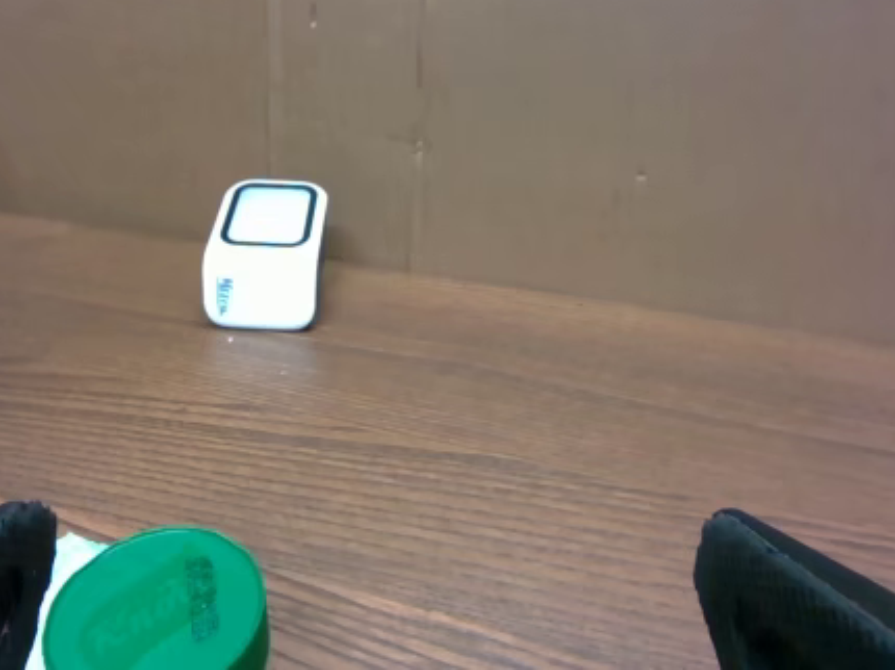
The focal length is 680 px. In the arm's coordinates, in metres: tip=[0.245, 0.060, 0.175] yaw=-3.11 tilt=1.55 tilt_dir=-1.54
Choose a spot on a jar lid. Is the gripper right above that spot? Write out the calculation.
Jar lid: at (163, 606)
Where the gripper would land: below the picture
Error right in the picture ≈ -0.063 m
Error up in the picture ≈ 0.074 m
Picture right, in the arm's axes = (cos(yaw), sin(yaw)) = (cos(-3.11), sin(-3.11)) = (-1.000, -0.032)
Picture up, in the arm's axes = (-sin(yaw), cos(yaw)) = (0.032, -1.000)
Move = error right × picture right + error up × picture up = -0.063 × (-1.000, -0.032) + 0.074 × (0.032, -1.000) = (0.065, -0.072) m
Target = tip + move = (0.245, 0.060) + (0.065, -0.072) = (0.310, -0.012) m
Length of the move = √(0.065² + (-0.072)²) = 0.097 m
Lined up (within 0.02 m)? 0.097 ≥ 0.02, so no
